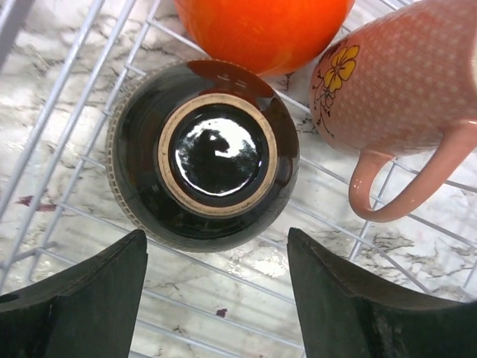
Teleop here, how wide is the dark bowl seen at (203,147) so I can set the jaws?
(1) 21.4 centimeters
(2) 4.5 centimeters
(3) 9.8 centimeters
(3)
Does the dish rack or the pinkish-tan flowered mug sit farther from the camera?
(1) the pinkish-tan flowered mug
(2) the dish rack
(2)
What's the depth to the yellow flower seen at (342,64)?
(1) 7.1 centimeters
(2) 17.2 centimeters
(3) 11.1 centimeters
(2)
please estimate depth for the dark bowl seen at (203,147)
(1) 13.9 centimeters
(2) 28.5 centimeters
(1)
